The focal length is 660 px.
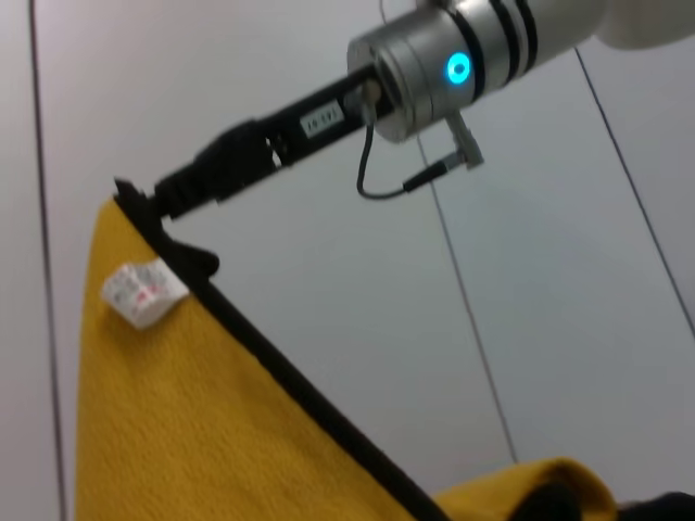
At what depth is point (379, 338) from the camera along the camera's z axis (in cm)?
57.0

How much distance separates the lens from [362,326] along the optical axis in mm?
568

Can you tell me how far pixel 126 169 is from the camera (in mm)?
495
